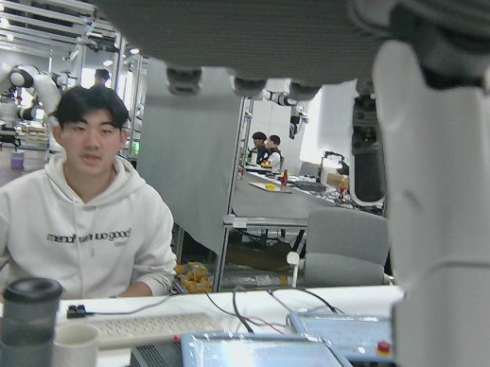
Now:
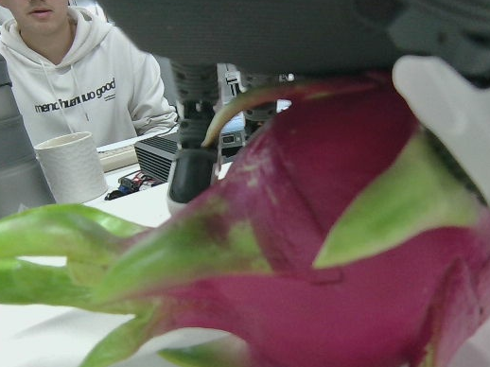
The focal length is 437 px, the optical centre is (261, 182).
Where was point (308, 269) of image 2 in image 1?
out of view
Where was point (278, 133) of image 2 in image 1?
out of view
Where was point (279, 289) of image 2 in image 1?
out of view
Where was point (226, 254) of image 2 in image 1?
out of view
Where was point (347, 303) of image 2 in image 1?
out of view
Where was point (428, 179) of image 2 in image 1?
out of view
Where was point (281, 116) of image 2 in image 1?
out of view
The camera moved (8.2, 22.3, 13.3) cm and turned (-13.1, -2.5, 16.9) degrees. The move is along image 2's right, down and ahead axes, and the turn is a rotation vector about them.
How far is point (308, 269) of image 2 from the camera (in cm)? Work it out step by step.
In image 1: out of view, so can't triangulate
Depth ≈ 10.1 cm
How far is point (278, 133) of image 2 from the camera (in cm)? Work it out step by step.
In image 1: out of view, so can't triangulate
Depth ≈ 10.3 cm
